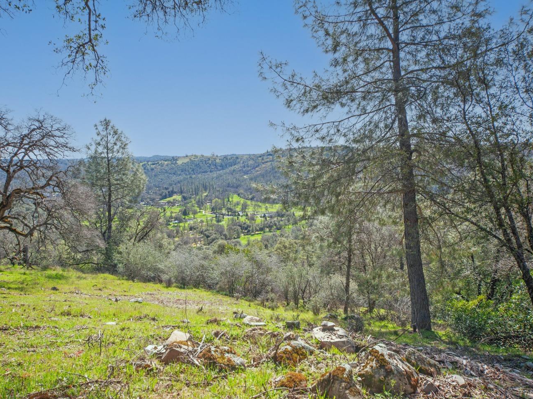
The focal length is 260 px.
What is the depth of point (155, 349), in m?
3.775
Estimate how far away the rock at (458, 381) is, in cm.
301.6
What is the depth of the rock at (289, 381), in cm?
289.6
